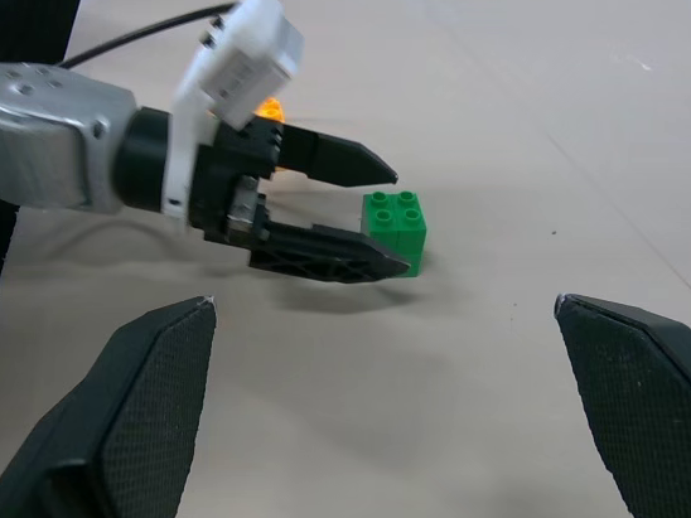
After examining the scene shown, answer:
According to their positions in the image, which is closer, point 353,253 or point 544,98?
point 353,253

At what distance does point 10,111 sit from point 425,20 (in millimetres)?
461

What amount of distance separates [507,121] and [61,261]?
33.3cm

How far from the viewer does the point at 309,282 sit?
266 millimetres

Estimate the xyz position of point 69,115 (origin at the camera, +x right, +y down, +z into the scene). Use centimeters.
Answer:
(-10.9, -5.7, 19.3)

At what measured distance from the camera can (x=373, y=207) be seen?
0.256 meters

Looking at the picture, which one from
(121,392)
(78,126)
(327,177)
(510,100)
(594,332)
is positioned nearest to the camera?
(121,392)

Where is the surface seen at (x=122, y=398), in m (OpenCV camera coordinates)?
(-0.028, 0.018, 0.063)

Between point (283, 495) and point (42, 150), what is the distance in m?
0.165

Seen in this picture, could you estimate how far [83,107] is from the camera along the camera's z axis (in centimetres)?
19.8

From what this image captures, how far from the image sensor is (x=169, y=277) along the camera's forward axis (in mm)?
266

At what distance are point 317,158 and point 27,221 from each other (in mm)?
179

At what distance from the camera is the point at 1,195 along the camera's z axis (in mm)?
205

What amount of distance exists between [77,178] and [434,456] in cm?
18.9

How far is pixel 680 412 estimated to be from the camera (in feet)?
0.220

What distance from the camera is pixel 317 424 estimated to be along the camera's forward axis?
0.694 feet

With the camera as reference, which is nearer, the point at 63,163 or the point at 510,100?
the point at 63,163

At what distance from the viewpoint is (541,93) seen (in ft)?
1.416

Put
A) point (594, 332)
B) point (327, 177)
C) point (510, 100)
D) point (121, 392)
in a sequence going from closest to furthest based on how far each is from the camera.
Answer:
point (121, 392) < point (594, 332) < point (327, 177) < point (510, 100)

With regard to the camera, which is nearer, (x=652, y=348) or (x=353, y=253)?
(x=652, y=348)

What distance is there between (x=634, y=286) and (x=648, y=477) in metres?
0.237

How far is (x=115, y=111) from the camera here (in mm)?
206

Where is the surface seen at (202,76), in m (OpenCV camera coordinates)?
(-0.054, -0.070, 0.187)
